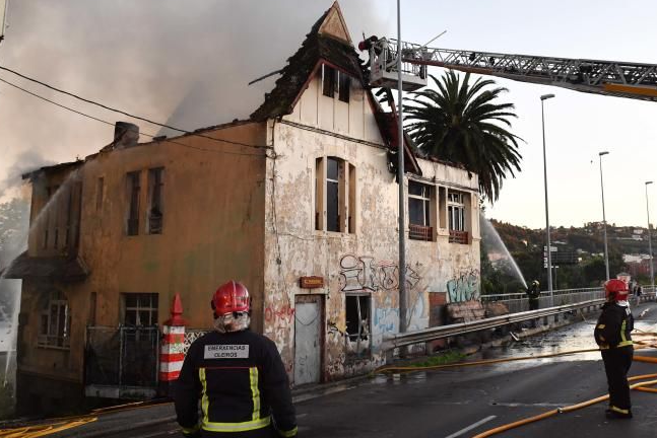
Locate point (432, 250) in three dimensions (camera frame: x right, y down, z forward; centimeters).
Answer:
(358, 109, 2202)

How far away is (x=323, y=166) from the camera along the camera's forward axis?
17.3m

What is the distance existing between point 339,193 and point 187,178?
4099 mm

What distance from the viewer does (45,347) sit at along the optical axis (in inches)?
881

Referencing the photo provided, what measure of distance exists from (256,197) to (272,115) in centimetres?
207

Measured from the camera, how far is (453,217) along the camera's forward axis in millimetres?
24187

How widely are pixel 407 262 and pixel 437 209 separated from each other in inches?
119

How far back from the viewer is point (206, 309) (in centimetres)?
1611

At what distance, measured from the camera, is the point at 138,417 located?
1076cm

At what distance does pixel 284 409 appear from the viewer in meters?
4.03

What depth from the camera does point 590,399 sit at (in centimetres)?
1013

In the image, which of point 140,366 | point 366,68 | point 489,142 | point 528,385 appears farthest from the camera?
point 489,142

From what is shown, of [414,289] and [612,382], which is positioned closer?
[612,382]

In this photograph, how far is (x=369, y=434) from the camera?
8896mm

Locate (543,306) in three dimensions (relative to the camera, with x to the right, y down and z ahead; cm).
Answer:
(961, 391, 2830)

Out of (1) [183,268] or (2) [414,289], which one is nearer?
(1) [183,268]

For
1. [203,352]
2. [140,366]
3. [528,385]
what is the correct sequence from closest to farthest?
[203,352], [528,385], [140,366]

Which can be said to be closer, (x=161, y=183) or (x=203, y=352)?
(x=203, y=352)

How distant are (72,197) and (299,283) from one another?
396 inches

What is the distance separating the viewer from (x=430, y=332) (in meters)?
18.8

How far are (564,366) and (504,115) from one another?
21973 millimetres

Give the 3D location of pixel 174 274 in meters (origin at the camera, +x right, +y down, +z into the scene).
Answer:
(-3.99, 1.41, 17.33)

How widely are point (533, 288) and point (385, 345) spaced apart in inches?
565
